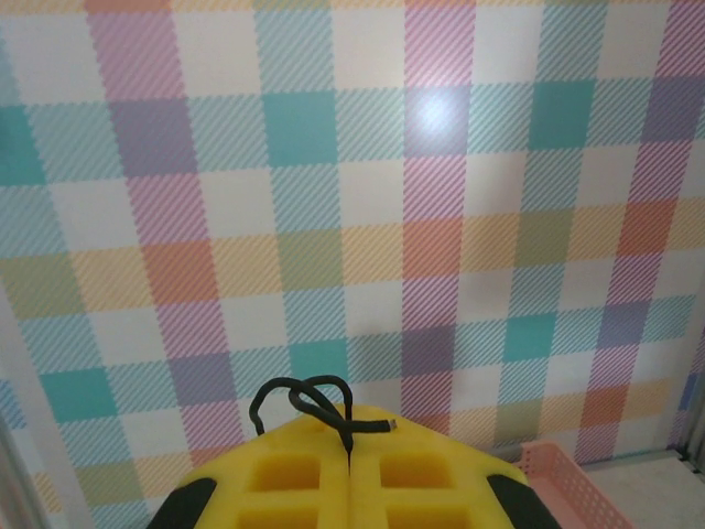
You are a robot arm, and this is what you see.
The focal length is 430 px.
Looking through the camera, the surface at column 89, row 276 is about 55.9 centimetres away.
From the camera's viewpoint, the closer of the surface at column 522, row 468 and the surface at column 437, row 159 is the surface at column 437, row 159.
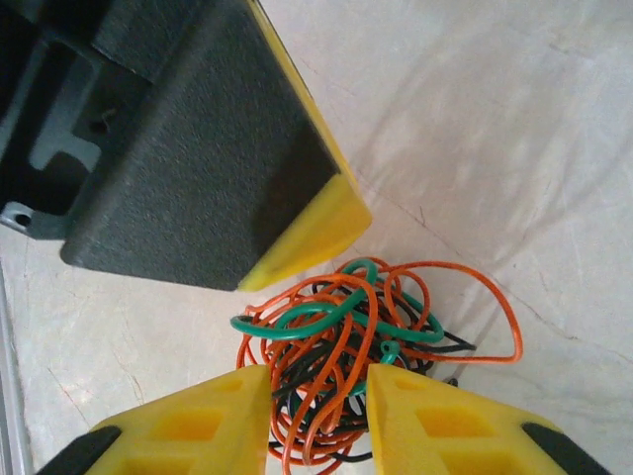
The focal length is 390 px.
Looking through the camera, the surface at column 44, row 226 is about 7.4 centimetres away.
From the camera's viewpoint, the closer of the surface at column 286, row 152 and the surface at column 494, row 369 is the surface at column 286, row 152.
